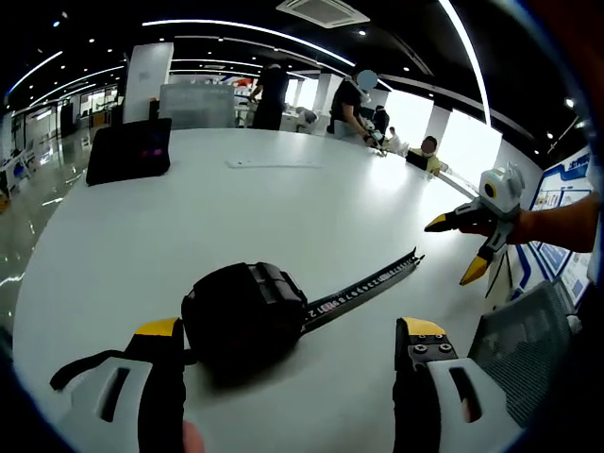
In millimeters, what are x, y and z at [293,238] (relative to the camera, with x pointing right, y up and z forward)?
(-6, -13, 298)

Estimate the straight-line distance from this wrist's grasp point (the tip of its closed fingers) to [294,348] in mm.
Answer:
71

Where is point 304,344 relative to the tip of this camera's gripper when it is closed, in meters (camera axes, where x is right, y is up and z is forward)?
(0.003, -0.051, 0.052)

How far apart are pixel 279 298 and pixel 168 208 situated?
285mm

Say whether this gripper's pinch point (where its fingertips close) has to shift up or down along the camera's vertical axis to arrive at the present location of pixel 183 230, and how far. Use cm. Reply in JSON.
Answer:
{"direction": "up", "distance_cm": 5.7}

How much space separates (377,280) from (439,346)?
0.588 feet

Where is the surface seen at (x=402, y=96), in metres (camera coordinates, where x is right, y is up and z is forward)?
(2.935, 3.704, 4.075)

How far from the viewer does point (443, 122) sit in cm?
347.8

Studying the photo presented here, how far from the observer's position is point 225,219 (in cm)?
29.7

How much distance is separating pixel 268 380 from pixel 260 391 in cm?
1.3

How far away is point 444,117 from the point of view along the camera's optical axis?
134.02 inches

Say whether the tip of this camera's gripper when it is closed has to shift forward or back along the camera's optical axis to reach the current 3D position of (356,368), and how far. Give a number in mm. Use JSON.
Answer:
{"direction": "forward", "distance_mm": 38}

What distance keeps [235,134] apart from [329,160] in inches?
18.10

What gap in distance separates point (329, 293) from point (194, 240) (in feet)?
0.617

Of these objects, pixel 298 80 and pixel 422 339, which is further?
pixel 298 80

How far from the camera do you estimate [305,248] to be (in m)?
0.284

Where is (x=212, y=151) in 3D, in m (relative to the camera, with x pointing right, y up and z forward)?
(-0.269, 0.251, 0.565)

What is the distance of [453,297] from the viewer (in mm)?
254

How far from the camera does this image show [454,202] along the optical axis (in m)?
0.908

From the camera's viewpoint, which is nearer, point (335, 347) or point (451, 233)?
point (335, 347)

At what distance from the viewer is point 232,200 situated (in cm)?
34.6

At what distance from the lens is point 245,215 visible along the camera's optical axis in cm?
31.9

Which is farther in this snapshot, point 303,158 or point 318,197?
point 303,158

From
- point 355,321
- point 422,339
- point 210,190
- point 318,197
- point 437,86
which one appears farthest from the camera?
point 437,86

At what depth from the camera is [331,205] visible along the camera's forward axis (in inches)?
16.54

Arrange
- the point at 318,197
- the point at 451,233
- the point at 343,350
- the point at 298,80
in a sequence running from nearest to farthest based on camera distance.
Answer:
the point at 343,350
the point at 318,197
the point at 451,233
the point at 298,80

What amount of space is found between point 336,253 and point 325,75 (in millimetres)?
6591
